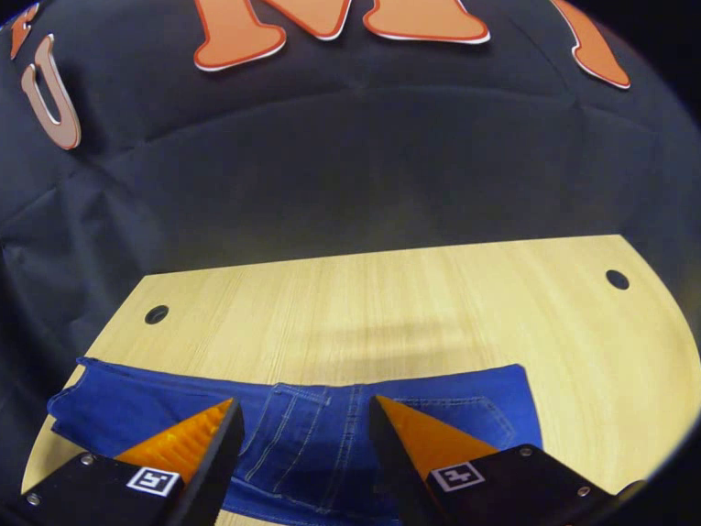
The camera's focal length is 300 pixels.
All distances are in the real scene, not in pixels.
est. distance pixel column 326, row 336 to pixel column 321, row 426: 14cm.
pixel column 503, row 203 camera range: 43cm.
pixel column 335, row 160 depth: 38cm.
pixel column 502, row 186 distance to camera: 41cm.
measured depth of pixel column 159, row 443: 8cm.
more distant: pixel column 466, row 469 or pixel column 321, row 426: Pixel column 321, row 426.
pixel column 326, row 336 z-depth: 36cm.
